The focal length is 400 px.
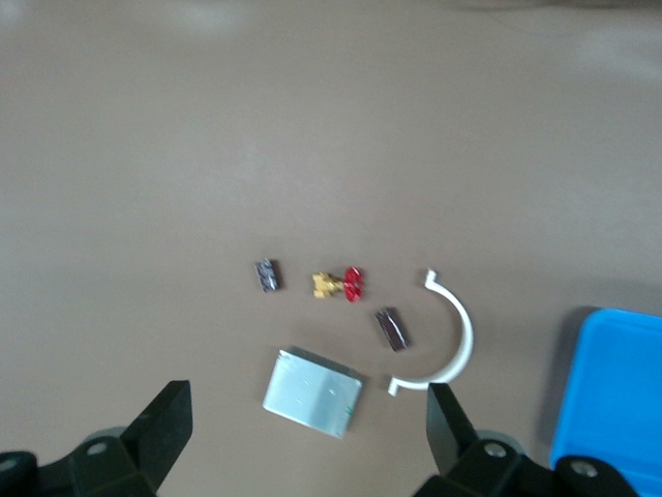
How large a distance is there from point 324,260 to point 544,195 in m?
0.34

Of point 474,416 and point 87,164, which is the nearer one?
point 474,416

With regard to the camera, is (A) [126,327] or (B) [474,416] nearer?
(B) [474,416]

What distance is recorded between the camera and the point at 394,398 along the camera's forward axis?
630 millimetres

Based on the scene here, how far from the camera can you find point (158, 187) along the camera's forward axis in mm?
654

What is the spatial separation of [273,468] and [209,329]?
0.839 ft

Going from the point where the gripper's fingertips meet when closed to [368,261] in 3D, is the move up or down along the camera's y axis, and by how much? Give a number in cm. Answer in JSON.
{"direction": "up", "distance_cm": 4.9}

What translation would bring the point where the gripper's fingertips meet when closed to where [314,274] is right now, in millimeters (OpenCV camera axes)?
(-20, -28, 468)

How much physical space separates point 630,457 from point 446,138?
0.54 meters

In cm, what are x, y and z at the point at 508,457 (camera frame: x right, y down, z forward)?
(4.4, 5.2, 10.1)

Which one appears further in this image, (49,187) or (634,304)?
(49,187)

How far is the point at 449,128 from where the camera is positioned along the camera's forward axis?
0.59 metres

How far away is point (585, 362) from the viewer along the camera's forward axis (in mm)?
584

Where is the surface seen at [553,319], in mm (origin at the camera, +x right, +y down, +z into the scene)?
(325, 98, 589)

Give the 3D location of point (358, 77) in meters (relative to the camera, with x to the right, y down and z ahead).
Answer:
(0.036, -0.263, 0.599)

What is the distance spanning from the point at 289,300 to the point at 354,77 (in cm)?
35.7

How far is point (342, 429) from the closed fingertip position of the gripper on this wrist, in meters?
0.49

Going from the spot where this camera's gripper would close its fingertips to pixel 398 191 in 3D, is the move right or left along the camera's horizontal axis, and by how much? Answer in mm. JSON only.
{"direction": "right", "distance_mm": 107}

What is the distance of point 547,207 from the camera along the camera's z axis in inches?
22.77

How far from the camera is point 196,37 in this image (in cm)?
62.6

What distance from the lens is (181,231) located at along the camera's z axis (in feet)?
2.15

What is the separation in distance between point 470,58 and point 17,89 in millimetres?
739

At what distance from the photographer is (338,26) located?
597mm

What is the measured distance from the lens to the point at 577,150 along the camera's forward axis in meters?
0.57

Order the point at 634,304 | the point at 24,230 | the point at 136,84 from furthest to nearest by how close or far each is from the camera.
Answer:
the point at 24,230, the point at 136,84, the point at 634,304

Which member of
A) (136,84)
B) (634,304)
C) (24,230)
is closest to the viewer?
(634,304)

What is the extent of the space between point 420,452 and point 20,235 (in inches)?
30.34
